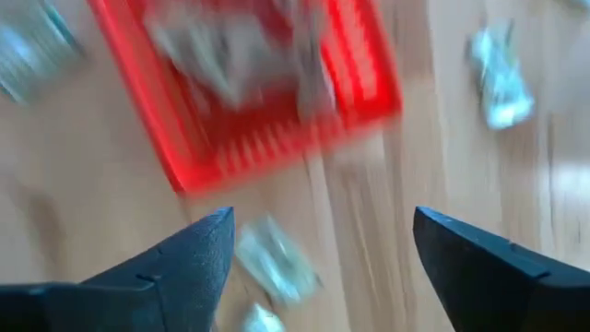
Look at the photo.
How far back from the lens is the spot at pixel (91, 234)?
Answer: Around 17.5 cm.
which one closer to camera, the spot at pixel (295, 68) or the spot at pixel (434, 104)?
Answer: The spot at pixel (295, 68).
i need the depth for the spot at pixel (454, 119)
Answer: Around 21.1 cm.
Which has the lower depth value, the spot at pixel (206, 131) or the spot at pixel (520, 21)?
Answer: The spot at pixel (206, 131).
